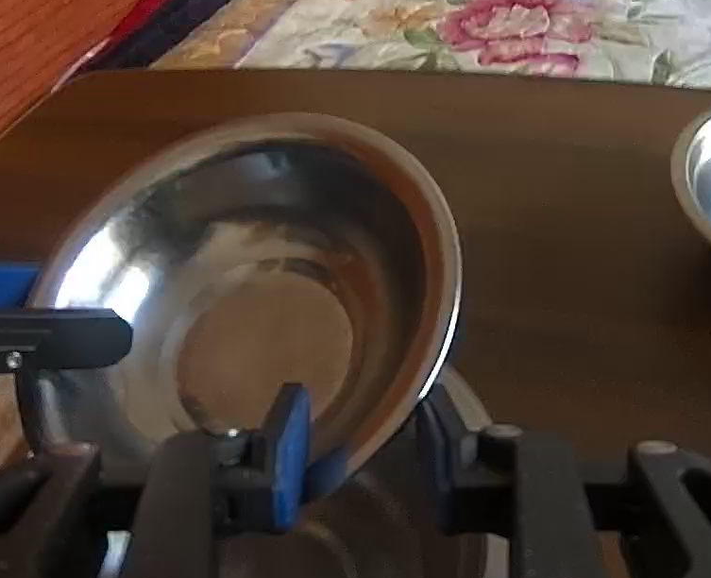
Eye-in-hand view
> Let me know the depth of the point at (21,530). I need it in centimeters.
approx. 7 centimetres
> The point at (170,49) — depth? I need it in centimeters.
approx. 120 centimetres
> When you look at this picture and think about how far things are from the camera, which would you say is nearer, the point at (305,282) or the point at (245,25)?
the point at (305,282)
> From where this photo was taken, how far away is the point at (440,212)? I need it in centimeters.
approx. 16 centimetres
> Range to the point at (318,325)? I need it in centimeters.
approx. 18 centimetres
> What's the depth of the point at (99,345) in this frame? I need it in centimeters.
approx. 18 centimetres
